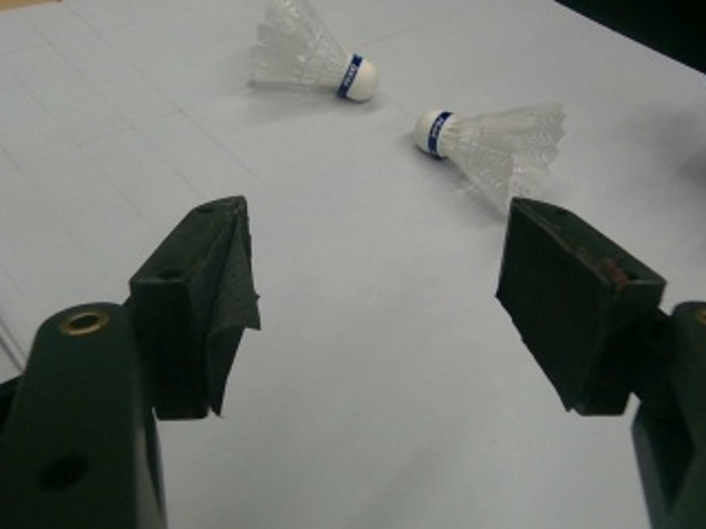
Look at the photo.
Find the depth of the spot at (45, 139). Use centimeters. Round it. Its depth is about 25 centimeters.
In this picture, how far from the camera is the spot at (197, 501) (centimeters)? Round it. Roughly 16 centimeters.
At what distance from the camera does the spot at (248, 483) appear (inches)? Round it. It's roughly 6 inches from the lens.
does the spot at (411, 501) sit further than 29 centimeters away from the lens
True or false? False
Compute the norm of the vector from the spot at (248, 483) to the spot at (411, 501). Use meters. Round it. Looks like 0.06 meters.
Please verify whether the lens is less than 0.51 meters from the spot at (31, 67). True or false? True
